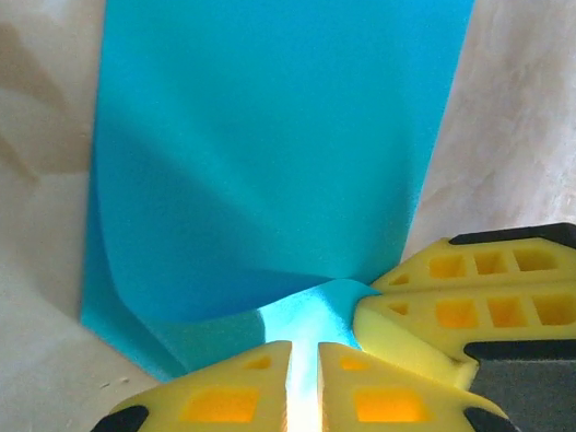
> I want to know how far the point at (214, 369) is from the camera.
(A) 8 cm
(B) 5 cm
(A) 8 cm
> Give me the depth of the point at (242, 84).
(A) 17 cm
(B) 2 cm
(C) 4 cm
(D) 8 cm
(D) 8 cm
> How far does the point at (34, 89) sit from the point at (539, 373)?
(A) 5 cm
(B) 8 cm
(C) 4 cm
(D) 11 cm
(D) 11 cm
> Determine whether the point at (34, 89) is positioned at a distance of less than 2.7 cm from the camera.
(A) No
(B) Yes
(A) No
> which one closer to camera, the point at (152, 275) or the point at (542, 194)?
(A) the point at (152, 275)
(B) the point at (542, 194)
(A) the point at (152, 275)
